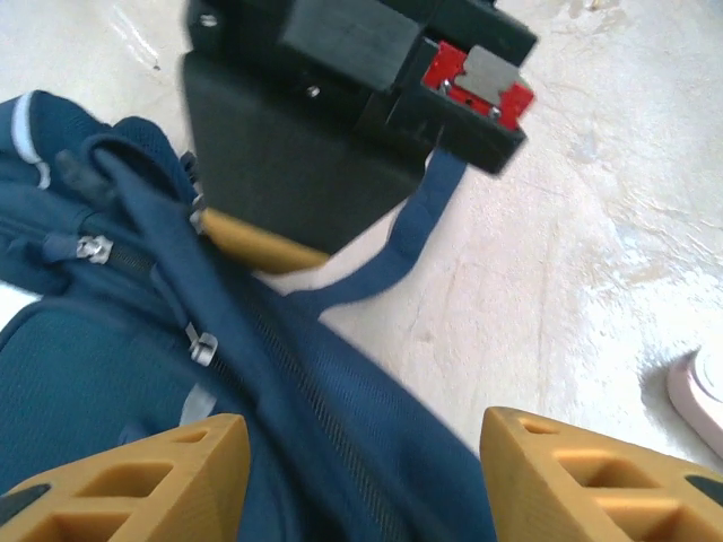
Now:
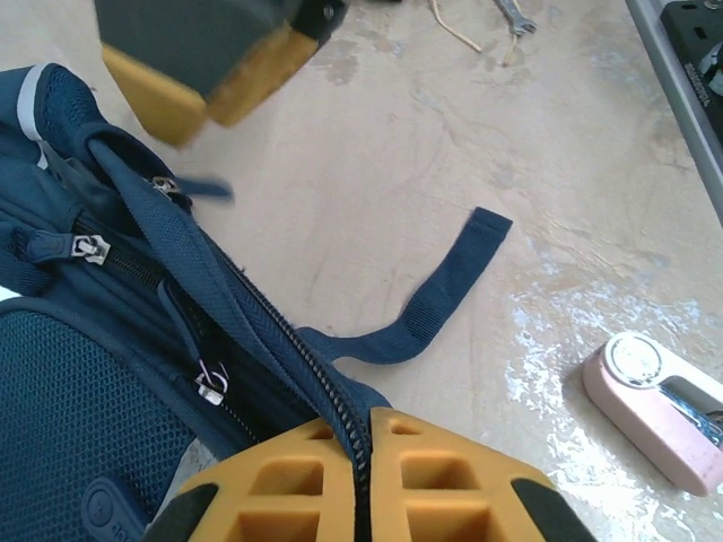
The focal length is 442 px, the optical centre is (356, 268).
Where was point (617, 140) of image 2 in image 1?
out of view
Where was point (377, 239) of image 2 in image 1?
[441, 223]
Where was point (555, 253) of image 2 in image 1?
[642, 239]
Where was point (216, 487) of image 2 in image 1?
on the gripper
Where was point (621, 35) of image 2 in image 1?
out of view
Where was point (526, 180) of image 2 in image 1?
[613, 151]
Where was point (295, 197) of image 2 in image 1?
hidden
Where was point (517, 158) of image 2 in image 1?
[603, 125]
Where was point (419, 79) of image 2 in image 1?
hidden
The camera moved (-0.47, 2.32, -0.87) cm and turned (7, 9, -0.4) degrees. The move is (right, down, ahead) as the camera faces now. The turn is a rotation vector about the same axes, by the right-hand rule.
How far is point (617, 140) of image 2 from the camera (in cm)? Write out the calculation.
Match in image 1: out of view, so can't triangulate
Depth by eye ≈ 29.5 cm
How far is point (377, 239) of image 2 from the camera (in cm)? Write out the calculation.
Match in image 1: (441, 223)
Lens distortion: small
With the camera's turn undone = (441, 223) rotated by (-7, -9, 0.4) degrees = (370, 278)
Parallax in y = 278 - 239 = 39 px
Pixels from centre = 278 - 268 = 10 px
Depth = (focal length · move down - pixels from centre · move ahead) / parallax = (442 · 2.32 - 10 · (-0.87)) / 39 = (1025.44 - (-8.7)) / 39 = 1034.14 / 39 = 26.5 cm
